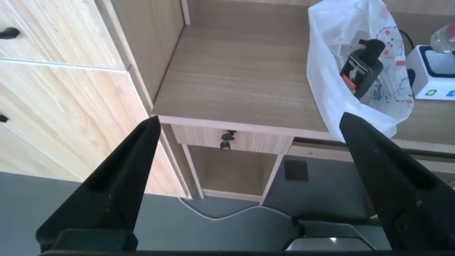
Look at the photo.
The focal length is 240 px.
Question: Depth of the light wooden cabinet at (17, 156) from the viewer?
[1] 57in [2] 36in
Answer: 2

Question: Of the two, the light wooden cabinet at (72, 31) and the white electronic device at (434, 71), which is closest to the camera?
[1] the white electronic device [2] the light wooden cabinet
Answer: 2

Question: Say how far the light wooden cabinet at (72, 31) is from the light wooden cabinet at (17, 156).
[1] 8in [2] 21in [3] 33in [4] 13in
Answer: 3

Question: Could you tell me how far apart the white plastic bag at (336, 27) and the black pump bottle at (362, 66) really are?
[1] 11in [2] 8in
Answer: 2

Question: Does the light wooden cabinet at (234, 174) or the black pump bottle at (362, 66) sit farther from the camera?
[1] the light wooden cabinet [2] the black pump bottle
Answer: 1

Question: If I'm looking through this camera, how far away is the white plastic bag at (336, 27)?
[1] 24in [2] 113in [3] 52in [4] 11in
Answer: 1

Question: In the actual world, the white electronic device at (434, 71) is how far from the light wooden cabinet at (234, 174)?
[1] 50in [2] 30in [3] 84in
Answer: 2

